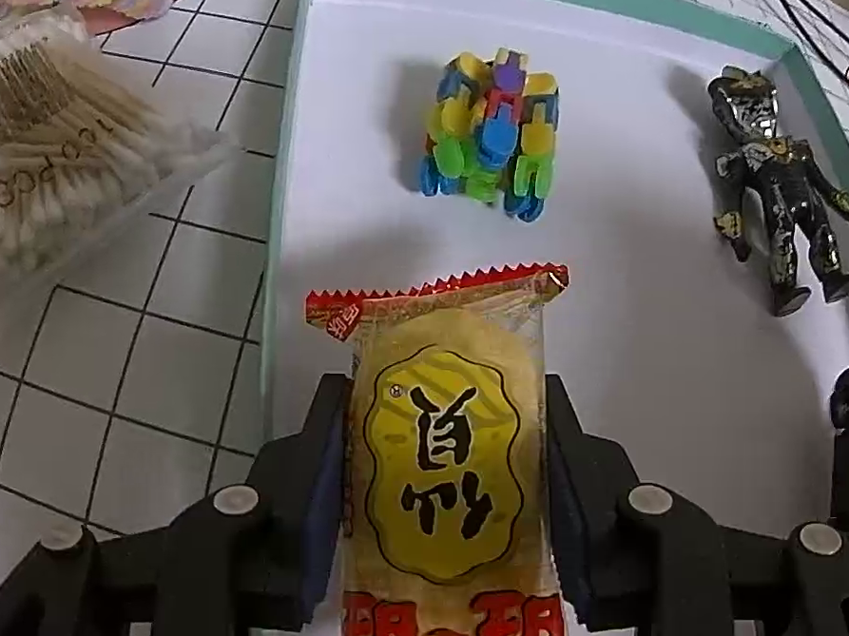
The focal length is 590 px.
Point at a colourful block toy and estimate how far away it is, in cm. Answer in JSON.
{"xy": [493, 119], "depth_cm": 14.9}
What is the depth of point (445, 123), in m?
0.16
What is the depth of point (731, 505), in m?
0.15
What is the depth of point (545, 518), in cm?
9.3
